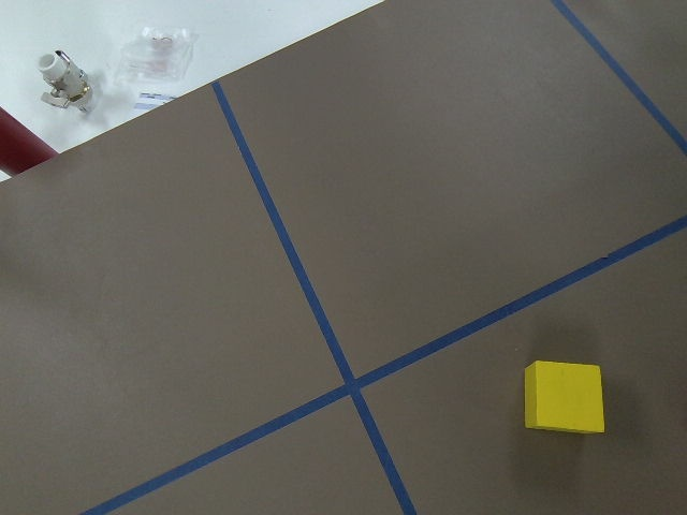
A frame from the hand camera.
The depth of pixel <496, 174> is 51.6 centimetres.
Subtracting the depth of pixel <530, 413> from that of pixel <167, 78> gives 32.9 centimetres.
Pixel <264, 202> lies at roughly 54.3 centimetres from the camera.
From where the picture was taken, pixel <13, 416> is about 50.2 centimetres away.
Going straight from pixel <483, 212> to pixel <167, 78> covers 51.8 centimetres.
The camera sees pixel <588, 119> at a depth of 52.2 centimetres.
